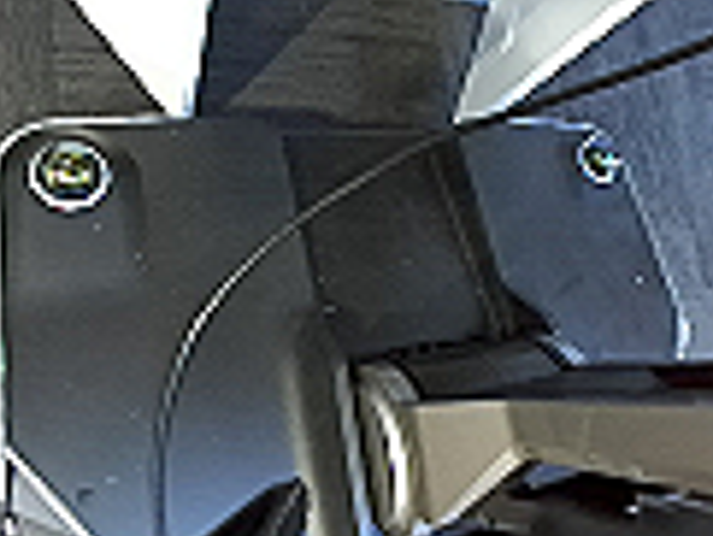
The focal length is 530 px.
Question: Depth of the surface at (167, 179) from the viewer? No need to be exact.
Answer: 455 millimetres

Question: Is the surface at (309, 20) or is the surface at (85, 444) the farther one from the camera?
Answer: the surface at (309, 20)

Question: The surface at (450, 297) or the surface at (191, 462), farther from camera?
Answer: the surface at (450, 297)

